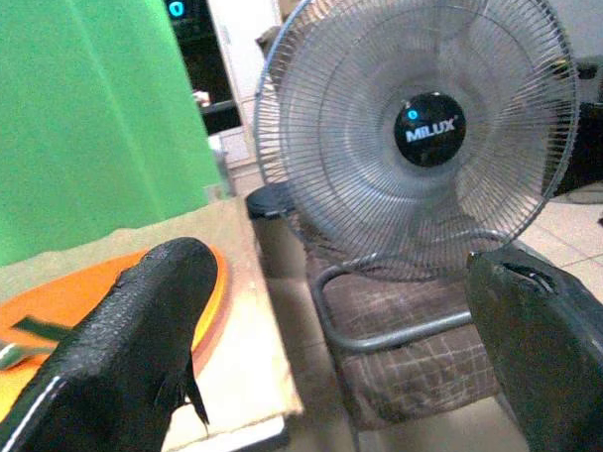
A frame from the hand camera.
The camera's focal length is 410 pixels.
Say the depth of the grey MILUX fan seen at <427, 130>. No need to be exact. About 49cm from the camera.
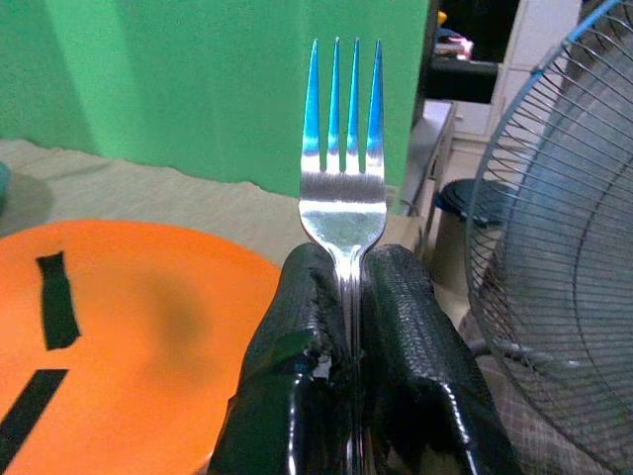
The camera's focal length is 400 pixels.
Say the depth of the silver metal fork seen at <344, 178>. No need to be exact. About 12cm from the camera.
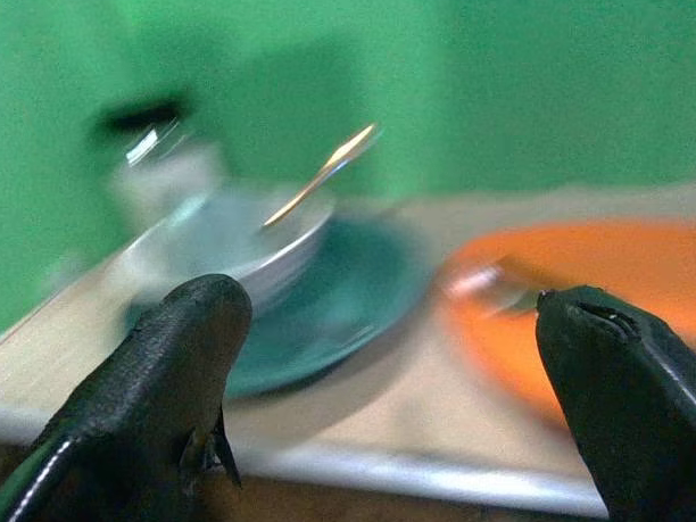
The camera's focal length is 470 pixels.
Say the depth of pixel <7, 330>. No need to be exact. About 42cm from the camera.
